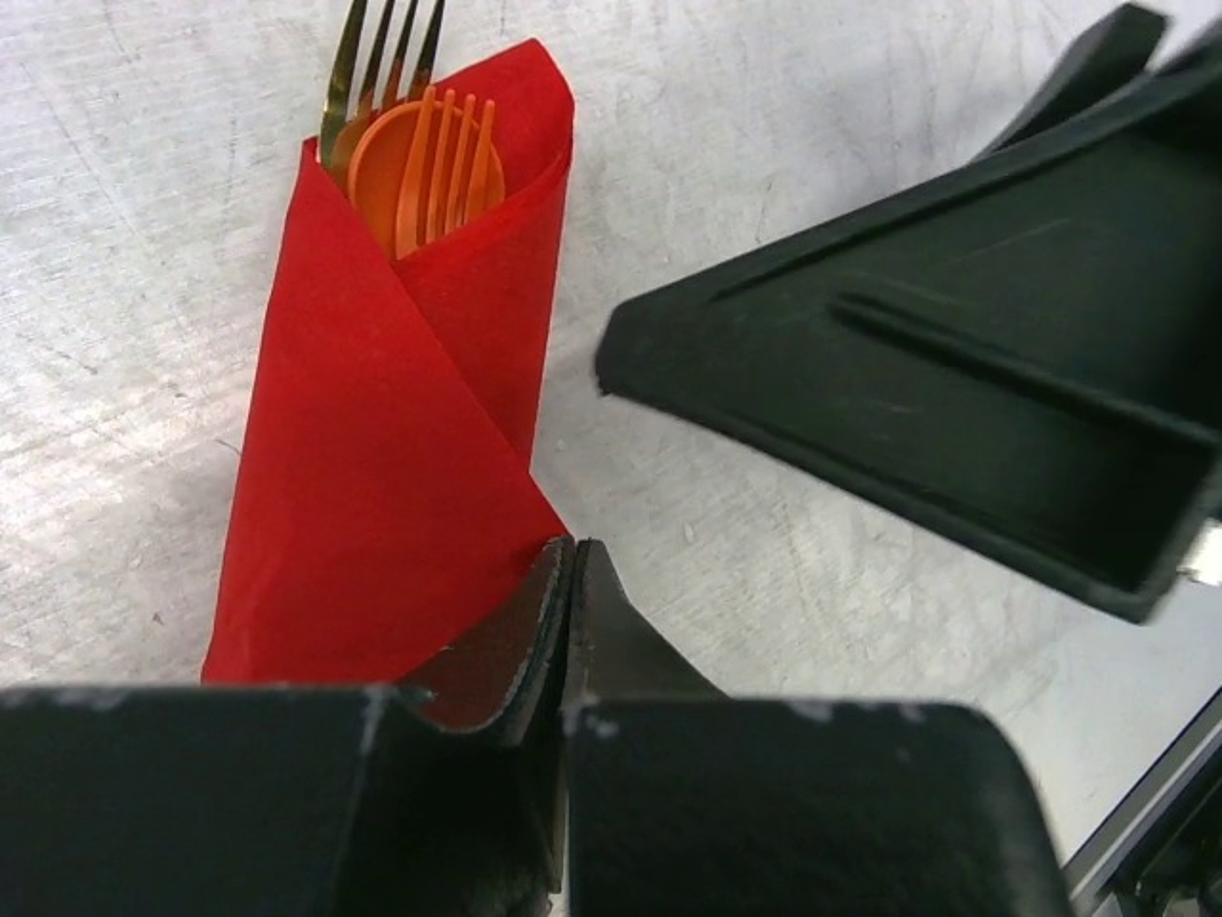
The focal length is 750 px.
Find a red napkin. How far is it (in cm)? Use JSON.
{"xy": [392, 516], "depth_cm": 15.1}
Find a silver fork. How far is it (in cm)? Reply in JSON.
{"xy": [337, 106], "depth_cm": 18.2}
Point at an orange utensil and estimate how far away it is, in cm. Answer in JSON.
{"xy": [426, 172], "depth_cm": 18.2}
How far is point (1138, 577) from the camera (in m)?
0.10
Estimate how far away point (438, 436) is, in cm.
15.4
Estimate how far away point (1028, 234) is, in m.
0.10
